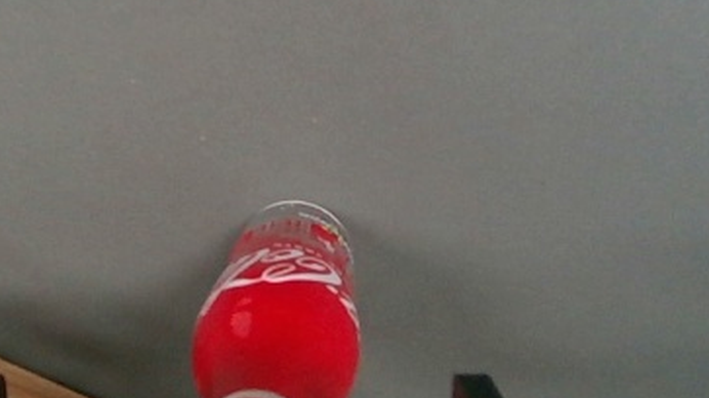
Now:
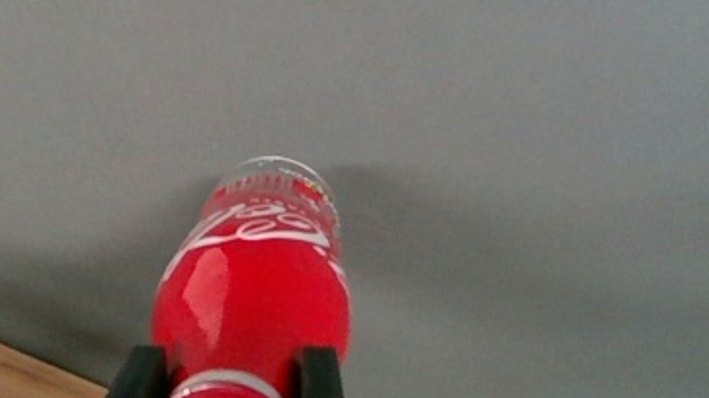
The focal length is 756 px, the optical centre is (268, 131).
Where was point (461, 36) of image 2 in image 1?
[463, 20]
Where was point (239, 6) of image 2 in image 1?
out of view
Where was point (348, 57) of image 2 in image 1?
[344, 43]
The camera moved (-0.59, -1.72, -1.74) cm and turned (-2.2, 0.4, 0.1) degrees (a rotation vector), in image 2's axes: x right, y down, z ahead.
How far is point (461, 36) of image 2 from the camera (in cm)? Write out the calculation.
Same point in image 1: (463, 20)
Lens distortion: small
With the camera's turn undone = (463, 20) rotated by (2.2, -0.4, -0.1) degrees = (458, -10)
Parallax in y = -10 - 36 = -46 px
Pixels from centre = -10 - 131 = -141 px
Depth = (focal length * move down - pixels from centre * move ahead) / parallax = (756 * (-1.72) - (-141) * (-1.74)) / (-46) = (-1300.32 - 245.34) / (-46) = -1545.66 / (-46) = 33.6 cm
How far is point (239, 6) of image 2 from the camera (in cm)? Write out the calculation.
Same point in image 1: out of view, so can't triangulate
Depth: about 34.6 cm
